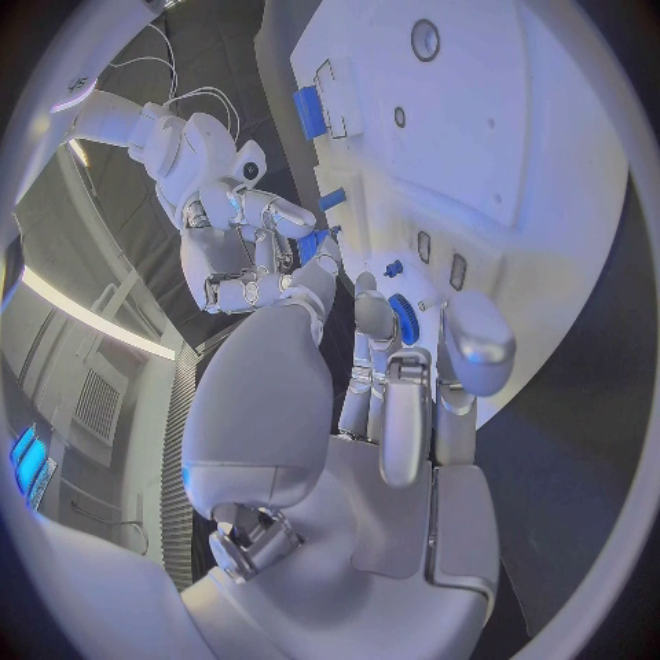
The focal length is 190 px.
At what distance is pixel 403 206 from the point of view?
0.485 ft

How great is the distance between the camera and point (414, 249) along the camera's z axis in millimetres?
155

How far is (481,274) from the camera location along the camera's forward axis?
0.09 metres

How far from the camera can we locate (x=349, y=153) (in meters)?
0.19

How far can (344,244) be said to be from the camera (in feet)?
1.06

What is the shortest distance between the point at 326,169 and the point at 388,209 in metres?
0.15

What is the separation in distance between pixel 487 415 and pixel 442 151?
0.18m

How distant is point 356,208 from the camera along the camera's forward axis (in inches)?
8.80

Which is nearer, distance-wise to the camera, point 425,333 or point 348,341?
point 425,333

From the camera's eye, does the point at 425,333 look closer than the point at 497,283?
No

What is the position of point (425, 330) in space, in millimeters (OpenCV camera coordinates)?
(108, 0, 199)

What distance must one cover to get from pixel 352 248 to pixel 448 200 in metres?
0.20

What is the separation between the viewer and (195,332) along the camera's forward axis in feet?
3.84

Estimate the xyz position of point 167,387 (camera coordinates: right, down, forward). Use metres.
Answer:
(-1.704, 0.469, 1.455)

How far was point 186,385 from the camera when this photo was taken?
1.32 m

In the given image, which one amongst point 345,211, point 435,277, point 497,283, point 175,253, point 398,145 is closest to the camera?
point 497,283

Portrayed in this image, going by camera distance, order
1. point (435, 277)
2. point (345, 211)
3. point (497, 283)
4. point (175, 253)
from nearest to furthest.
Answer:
point (497, 283)
point (435, 277)
point (345, 211)
point (175, 253)

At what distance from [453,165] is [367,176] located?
4.82 inches

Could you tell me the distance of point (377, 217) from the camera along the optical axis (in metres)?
0.20

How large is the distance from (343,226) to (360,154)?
0.406ft

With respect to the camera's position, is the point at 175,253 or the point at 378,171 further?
the point at 175,253

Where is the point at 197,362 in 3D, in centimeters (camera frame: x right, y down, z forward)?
(-115.7, 21.9, 135.3)

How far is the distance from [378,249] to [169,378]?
221.1 cm
